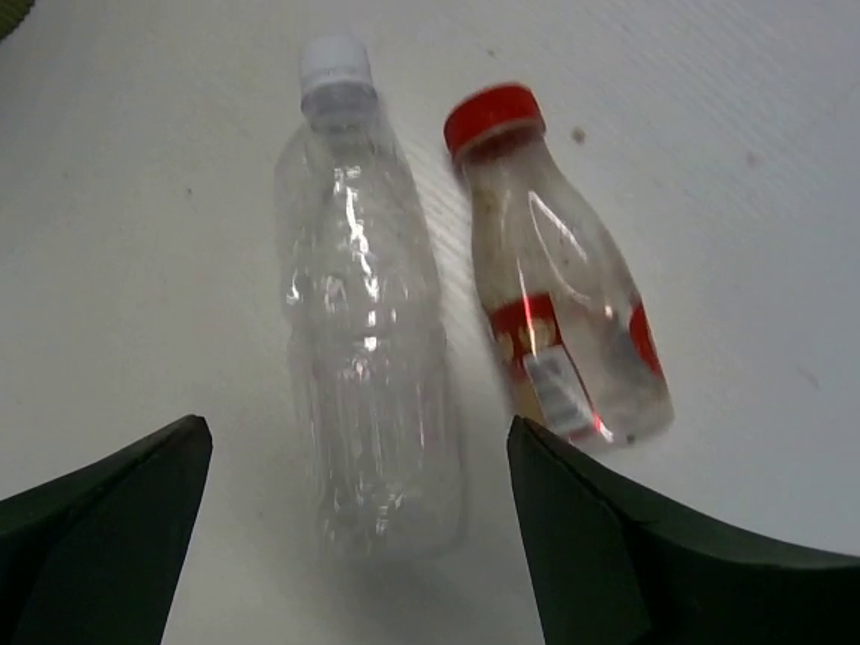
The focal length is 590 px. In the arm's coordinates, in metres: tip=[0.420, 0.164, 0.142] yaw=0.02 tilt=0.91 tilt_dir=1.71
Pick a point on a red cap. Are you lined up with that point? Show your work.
Red cap: at (503, 103)
Going straight down, the gripper lands at: (402, 409)
Error right in the image ≈ 0.040 m
Error up in the image ≈ 0.120 m
Image right, in the arm's axes = (cos(yaw), sin(yaw)) = (cos(0.02), sin(0.02)) = (1.000, 0.020)
Image up, in the arm's axes = (-sin(yaw), cos(yaw)) = (-0.020, 1.000)
Move = error right * image right + error up * image up = 0.040 * (1.000, 0.020) + 0.120 * (-0.020, 1.000) = (0.038, 0.121) m
Target = tip + move = (0.420, 0.164) + (0.038, 0.121) = (0.458, 0.285) m
Distance to move = sqrt(0.038^2 + 0.121^2) = 0.127 m
Lined up (within 0.02 m)? 0.127 >= 0.02, so no
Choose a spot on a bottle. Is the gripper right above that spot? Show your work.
Bottle: at (559, 297)
Going straight down, the gripper lands at: (402, 409)
Error right in the image ≈ 0.060 m
Error up in the image ≈ 0.044 m
Image right, in the arm's axes = (cos(yaw), sin(yaw)) = (cos(0.02), sin(0.02)) = (1.000, 0.020)
Image up, in the arm's axes = (-sin(yaw), cos(yaw)) = (-0.020, 1.000)
Move = error right * image right + error up * image up = 0.060 * (1.000, 0.020) + 0.044 * (-0.020, 1.000) = (0.059, 0.045) m
Target = tip + move = (0.420, 0.164) + (0.059, 0.045) = (0.479, 0.209) m
Distance to move = sqrt(0.059^2 + 0.045^2) = 0.074 m
Lined up (within 0.02 m)? 0.074 >= 0.02, so no
